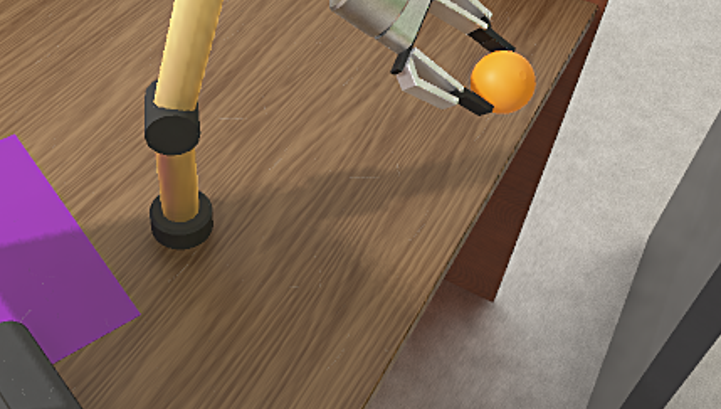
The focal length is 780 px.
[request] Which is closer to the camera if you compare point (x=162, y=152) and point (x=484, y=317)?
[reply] point (x=162, y=152)
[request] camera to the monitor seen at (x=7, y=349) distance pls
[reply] 78.0 cm
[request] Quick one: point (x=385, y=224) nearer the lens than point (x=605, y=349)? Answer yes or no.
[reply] yes
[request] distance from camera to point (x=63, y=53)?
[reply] 111.5 cm
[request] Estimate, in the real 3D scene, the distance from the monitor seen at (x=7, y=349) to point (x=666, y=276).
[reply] 112.8 cm
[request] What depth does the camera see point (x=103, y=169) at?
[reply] 97.1 cm
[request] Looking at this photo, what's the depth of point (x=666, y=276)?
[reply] 146.6 cm
